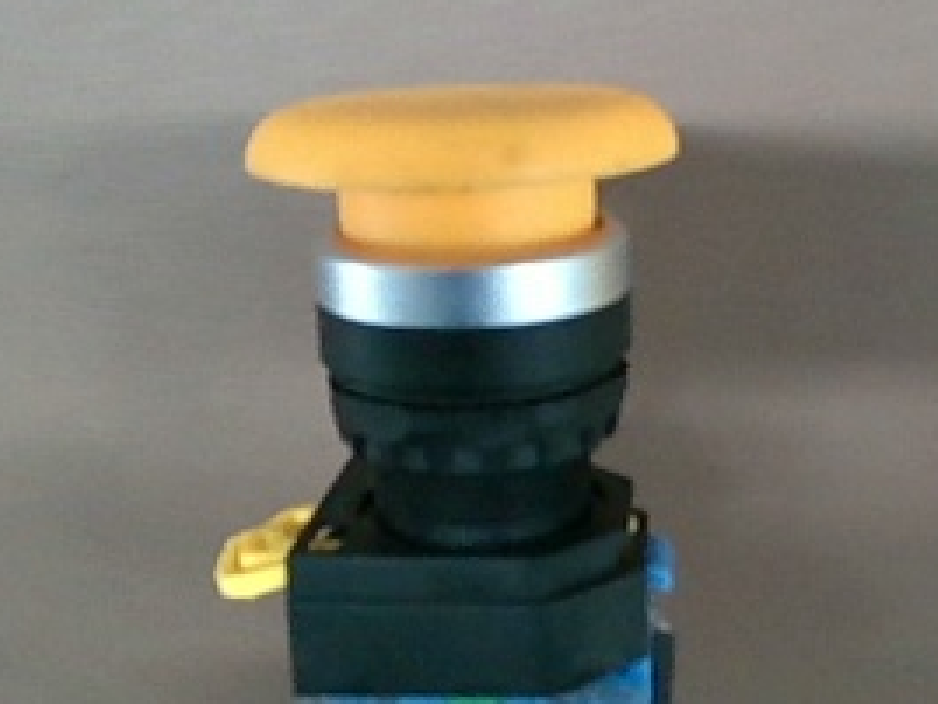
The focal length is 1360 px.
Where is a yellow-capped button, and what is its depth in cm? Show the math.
Pixel: (470, 176)
Edge pixels: (253, 173), (628, 173)
Size in the image = 628 - 253 = 375 px
Actual size ~ 3.2 cm
Depth = focal length * actual size / size in the image = 1360 * 3.2 / 375 = 11.6 cm
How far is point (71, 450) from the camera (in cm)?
18.9
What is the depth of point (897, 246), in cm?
18.4
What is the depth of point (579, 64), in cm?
17.8
